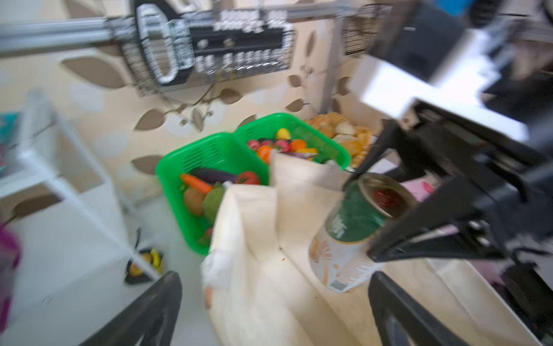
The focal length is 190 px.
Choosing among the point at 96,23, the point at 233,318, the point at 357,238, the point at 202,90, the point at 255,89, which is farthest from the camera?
the point at 255,89

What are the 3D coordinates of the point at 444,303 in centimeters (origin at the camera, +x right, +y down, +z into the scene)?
(17.9, 13.0, 20.5)

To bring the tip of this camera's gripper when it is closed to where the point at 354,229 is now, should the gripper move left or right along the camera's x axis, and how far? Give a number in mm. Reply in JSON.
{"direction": "right", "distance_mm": 67}

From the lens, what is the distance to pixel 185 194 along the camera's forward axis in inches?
21.39

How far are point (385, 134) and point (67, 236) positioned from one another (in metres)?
0.521

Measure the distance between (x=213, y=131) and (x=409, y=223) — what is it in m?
0.642

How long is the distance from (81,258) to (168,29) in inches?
15.24

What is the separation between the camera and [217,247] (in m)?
0.222

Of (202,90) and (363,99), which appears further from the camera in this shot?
(202,90)

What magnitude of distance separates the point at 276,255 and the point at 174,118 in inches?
18.18

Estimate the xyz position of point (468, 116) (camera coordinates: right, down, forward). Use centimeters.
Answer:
(10.8, -3.0, 10.8)

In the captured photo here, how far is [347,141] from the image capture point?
0.713 m

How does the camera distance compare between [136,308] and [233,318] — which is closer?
[136,308]

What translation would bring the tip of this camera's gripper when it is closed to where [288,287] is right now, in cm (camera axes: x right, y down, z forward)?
(2.8, 19.1, 34.0)

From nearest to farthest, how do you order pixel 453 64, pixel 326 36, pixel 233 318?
pixel 453 64 → pixel 233 318 → pixel 326 36

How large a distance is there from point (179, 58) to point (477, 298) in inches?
20.60

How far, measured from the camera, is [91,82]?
0.421 m

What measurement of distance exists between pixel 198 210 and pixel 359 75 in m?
0.515

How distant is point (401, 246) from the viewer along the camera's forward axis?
14.1cm

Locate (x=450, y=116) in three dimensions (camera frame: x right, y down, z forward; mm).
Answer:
(121, -36, 134)

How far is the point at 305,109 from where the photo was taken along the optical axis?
0.905m

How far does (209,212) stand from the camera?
0.474 metres

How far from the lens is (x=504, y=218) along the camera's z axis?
0.097 meters

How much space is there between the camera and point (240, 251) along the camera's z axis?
0.857 feet

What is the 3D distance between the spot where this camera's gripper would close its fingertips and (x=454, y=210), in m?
0.106

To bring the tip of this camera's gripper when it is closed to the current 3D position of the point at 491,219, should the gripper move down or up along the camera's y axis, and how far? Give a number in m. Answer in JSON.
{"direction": "up", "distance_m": 0.028}

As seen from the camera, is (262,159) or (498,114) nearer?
(498,114)
